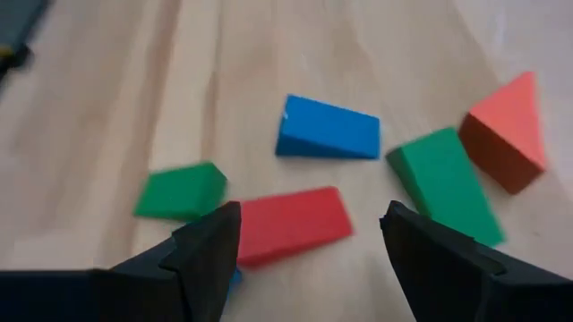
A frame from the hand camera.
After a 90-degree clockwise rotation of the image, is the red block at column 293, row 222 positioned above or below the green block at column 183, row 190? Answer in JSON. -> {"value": "below"}
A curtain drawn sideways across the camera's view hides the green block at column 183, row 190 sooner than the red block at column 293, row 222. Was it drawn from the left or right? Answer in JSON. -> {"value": "left"}
